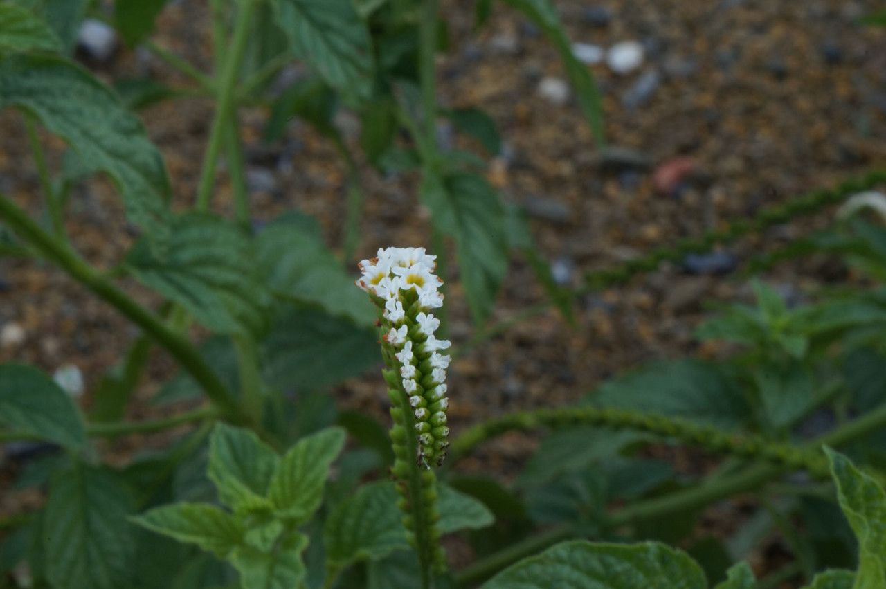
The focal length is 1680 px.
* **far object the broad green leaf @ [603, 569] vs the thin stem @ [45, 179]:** The thin stem.
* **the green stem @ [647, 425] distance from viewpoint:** 30.4 cm.
